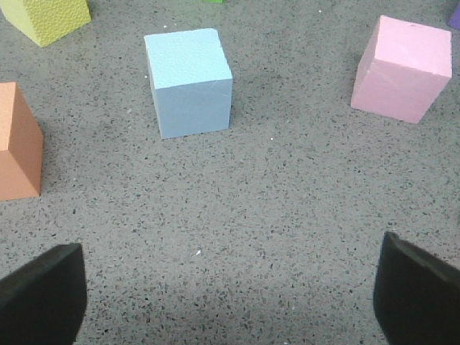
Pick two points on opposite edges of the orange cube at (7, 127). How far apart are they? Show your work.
Actual span ≈ 8.4 cm
Edge pixels: (7, 83), (7, 199)
Span in the image = 199 − 83 = 116 px
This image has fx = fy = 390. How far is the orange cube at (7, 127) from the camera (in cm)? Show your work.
Depth = focal length × actual span / span in the image = 390 × 8.4 / 116 = 28.2 cm
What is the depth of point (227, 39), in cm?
41.4
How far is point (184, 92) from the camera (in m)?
0.300
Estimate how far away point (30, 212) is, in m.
0.295
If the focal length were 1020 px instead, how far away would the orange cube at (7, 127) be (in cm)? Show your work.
Depth = focal length × actual span / span in the image = 1020 × 8.4 / 116 = 73.9 cm
